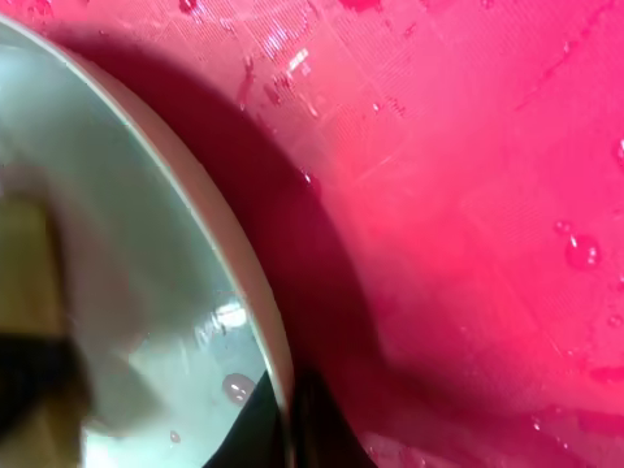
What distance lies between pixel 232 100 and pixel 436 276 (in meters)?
0.05

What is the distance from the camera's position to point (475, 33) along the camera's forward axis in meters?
0.06

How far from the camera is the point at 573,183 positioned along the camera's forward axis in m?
0.06

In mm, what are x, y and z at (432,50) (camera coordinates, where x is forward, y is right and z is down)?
(67, 19, -29)

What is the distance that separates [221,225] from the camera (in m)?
0.09

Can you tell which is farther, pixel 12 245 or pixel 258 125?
pixel 12 245

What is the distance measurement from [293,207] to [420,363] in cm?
4.0

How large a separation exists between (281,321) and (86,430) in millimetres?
97

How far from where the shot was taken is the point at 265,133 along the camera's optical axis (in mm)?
84

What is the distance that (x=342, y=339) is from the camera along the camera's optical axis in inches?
3.53

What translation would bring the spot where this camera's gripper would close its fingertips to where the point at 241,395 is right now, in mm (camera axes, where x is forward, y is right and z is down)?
(9, -13, 6)

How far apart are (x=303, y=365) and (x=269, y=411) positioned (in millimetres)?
25

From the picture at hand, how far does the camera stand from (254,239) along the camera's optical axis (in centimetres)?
9.2

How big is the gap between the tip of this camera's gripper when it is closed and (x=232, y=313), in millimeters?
21

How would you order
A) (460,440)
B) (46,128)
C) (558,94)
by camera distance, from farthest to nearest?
(46,128) > (460,440) > (558,94)

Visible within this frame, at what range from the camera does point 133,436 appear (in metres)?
0.13

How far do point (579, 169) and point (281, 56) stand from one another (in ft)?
0.17

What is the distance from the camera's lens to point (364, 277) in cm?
8.3

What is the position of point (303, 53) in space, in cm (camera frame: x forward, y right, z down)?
(7.6, -0.2, -3.3)

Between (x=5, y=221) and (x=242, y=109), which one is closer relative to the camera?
(x=242, y=109)

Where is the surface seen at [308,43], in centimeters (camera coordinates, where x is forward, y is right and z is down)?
(7.5, -0.1, -3.4)

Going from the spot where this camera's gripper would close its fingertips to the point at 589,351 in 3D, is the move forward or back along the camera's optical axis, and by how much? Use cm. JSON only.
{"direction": "back", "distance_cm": 2.5}

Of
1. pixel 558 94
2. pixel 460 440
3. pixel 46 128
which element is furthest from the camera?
pixel 46 128

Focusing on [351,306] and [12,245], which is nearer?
[351,306]

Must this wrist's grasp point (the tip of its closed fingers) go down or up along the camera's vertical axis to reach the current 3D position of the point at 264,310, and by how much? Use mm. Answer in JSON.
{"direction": "up", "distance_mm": 19}

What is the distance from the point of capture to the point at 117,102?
0.278 feet
